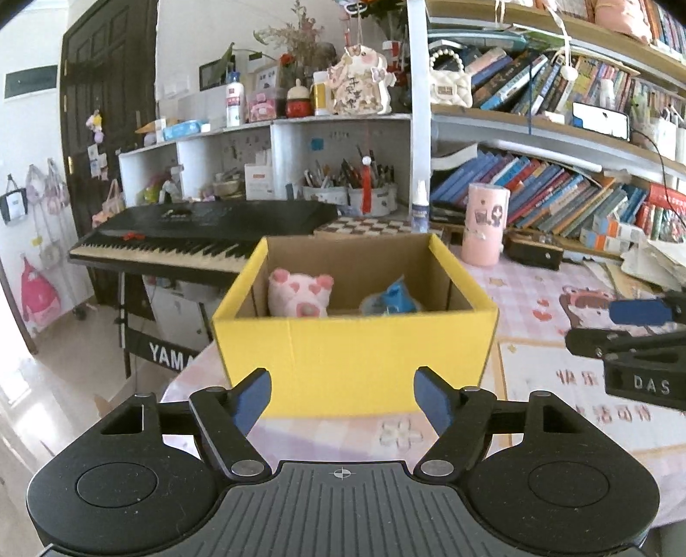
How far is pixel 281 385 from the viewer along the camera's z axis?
27.1 centimetres

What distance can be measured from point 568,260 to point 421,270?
0.496 meters

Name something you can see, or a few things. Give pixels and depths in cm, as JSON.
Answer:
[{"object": "blue toy", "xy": [396, 300], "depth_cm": 39.2}, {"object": "pig plush", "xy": [300, 292], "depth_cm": 38.9}, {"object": "pink tabletop", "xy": [537, 344], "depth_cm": 37.9}, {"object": "yellow box", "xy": [355, 356], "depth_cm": 25.5}]

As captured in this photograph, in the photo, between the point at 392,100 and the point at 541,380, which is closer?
the point at 541,380

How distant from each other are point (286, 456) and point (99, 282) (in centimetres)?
237.8

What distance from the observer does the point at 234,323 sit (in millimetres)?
241

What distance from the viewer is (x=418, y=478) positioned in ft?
0.183

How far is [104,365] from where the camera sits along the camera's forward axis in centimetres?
139.0

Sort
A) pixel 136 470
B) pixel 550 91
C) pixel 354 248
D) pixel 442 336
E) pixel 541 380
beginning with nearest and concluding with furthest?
pixel 136 470, pixel 442 336, pixel 541 380, pixel 354 248, pixel 550 91

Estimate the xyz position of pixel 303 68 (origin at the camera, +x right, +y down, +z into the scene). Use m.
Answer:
(-0.114, -0.610, 0.790)

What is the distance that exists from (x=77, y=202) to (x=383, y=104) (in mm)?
2211

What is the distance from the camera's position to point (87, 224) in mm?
1694

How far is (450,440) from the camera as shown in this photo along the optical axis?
0.221ft

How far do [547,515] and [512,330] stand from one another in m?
0.426

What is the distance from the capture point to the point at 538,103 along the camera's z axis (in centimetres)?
59.7

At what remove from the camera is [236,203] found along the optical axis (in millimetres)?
892

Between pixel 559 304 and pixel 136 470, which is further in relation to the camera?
pixel 559 304

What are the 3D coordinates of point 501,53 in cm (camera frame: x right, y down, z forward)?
(36.5, -53.2, 55.1)
